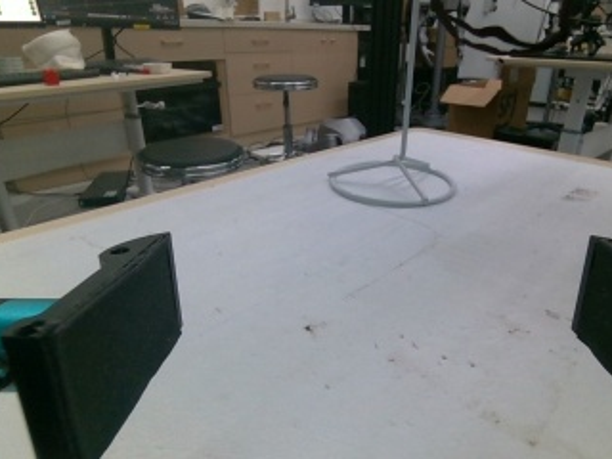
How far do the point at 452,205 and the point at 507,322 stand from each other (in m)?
0.181

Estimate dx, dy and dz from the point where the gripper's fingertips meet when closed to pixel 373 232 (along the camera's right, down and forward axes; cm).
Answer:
(3.9, -0.5, 23.1)

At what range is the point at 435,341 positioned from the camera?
0.222 metres

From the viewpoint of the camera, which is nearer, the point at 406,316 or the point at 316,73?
the point at 406,316

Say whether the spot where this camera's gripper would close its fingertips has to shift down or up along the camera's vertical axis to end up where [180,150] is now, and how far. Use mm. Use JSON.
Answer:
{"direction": "up", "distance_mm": 250}

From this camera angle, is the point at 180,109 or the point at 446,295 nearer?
the point at 446,295

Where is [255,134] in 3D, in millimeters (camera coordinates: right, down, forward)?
(-362, -688, 3049)

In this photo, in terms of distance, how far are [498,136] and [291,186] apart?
1.917 metres

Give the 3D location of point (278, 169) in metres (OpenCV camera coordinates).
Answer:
(-0.032, -0.073, 0.505)

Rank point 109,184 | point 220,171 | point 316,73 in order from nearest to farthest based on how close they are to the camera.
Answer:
1. point 220,171
2. point 109,184
3. point 316,73

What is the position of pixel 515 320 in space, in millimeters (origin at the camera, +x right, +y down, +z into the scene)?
(124, 54, 236)

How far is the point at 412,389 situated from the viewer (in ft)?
0.632

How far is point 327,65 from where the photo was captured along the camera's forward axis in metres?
3.266

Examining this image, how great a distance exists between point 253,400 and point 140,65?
172.6 centimetres

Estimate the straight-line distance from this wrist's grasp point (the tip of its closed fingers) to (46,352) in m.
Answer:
0.077

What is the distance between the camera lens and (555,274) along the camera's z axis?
279mm

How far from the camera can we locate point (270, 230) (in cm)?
35.2

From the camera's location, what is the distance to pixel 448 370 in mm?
203

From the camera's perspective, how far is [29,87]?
1.224 m

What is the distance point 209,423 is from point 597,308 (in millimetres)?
160

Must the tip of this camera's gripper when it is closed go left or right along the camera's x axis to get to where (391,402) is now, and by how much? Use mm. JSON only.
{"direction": "right", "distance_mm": 21}

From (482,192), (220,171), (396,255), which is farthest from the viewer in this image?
(220,171)

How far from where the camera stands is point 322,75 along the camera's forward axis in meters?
3.261

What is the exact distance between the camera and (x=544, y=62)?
1.692m

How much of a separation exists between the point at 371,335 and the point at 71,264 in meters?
0.221

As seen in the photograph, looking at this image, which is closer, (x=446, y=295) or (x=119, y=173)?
(x=446, y=295)

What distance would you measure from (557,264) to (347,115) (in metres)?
3.422
